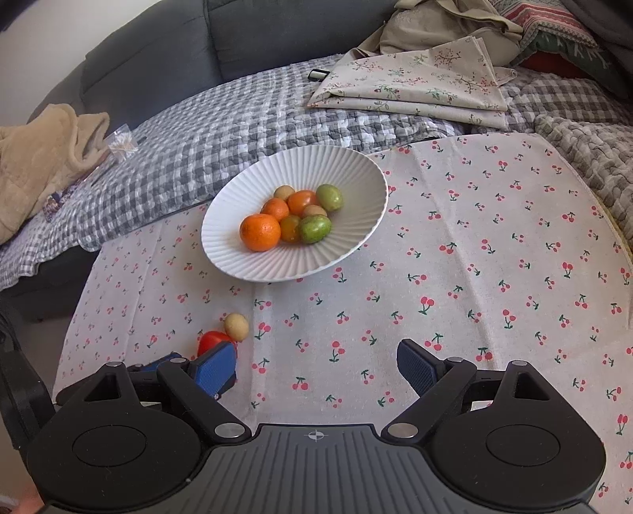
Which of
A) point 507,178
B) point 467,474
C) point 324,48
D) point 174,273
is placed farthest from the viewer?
point 324,48

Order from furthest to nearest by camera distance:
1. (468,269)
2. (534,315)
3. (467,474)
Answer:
(468,269)
(534,315)
(467,474)

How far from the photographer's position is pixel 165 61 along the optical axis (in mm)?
668

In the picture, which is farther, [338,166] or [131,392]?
[338,166]

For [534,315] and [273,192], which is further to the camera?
[273,192]

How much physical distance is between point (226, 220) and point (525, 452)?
14.00 inches

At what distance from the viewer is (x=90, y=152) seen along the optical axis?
73.5 cm

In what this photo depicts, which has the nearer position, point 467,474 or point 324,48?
point 467,474

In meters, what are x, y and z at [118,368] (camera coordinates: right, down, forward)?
(-0.065, 0.031, 0.077)

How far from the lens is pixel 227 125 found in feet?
1.487

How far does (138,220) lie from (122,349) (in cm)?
25.4

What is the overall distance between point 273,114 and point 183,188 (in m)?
0.193

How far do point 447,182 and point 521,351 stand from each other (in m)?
0.217

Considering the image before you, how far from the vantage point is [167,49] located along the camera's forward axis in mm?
646

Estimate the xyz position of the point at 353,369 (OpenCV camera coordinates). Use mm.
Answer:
(30, 79, 234)

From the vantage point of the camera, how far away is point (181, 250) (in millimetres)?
389

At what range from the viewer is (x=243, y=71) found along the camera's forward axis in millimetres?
703

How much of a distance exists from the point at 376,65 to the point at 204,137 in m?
0.351

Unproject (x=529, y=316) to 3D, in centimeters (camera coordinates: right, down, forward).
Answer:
(18.6, 3.7, 20.9)

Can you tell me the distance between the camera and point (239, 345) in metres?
0.279

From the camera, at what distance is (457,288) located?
0.249 meters

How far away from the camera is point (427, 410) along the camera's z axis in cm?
6.3

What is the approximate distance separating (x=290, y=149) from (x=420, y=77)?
0.271 metres
